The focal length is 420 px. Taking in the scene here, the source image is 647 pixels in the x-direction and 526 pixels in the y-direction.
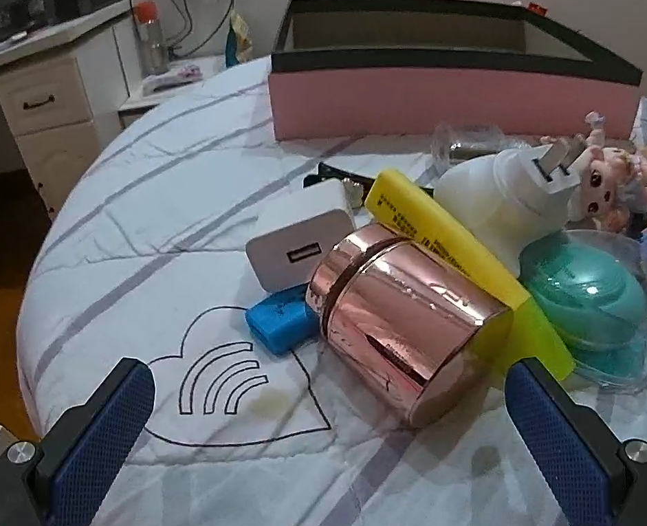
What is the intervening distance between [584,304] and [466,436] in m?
0.062

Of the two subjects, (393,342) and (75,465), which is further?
(393,342)

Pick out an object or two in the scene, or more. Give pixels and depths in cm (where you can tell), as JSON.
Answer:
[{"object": "flat yellow plastic bar", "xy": [446, 254]}, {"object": "USB port", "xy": [299, 252], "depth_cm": 15.2}, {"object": "small blue block", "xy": [277, 320], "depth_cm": 14.6}]

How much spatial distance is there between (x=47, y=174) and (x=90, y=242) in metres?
1.116

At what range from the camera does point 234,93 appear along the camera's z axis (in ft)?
1.094

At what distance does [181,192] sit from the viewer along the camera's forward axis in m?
0.223

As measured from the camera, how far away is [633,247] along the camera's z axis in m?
0.146

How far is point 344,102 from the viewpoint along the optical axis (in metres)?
0.253

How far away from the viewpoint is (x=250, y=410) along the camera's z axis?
0.129 metres

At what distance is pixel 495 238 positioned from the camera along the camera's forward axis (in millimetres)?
149

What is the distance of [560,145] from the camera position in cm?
15.1

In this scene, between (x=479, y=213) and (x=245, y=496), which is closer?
(x=245, y=496)

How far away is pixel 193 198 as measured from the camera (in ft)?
0.718

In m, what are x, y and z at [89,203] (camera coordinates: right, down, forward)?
(-0.138, -0.033, 0.222)

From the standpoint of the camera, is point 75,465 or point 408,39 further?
point 408,39

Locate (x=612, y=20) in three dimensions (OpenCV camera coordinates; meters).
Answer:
(1.152, -0.940, 1.182)

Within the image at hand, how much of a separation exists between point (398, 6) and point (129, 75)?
1.046 metres

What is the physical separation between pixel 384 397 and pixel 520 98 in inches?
8.99
